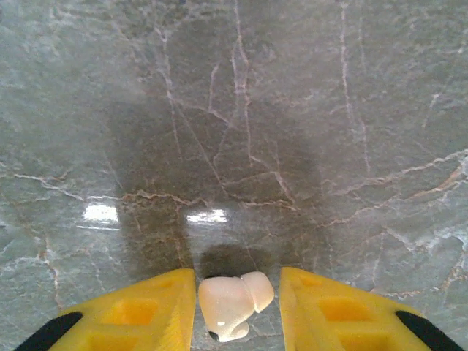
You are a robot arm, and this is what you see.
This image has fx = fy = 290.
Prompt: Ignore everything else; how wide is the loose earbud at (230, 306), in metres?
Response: 0.022 metres

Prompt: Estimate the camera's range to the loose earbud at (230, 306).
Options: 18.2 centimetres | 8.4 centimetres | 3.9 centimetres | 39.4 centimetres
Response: 8.4 centimetres

